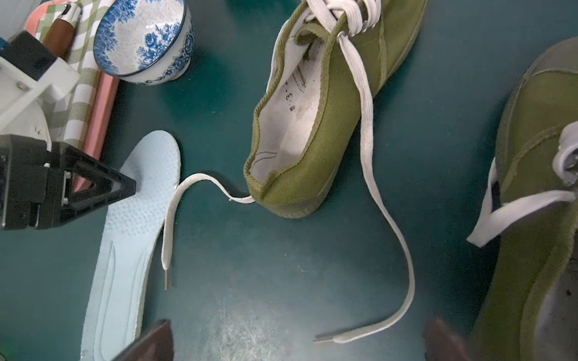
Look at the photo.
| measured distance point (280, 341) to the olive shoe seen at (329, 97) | 19 centimetres |
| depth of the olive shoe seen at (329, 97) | 20 centimetres |
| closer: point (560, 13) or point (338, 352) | Point (338, 352) |
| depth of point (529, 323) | 13 centimetres |
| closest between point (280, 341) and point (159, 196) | Point (280, 341) |
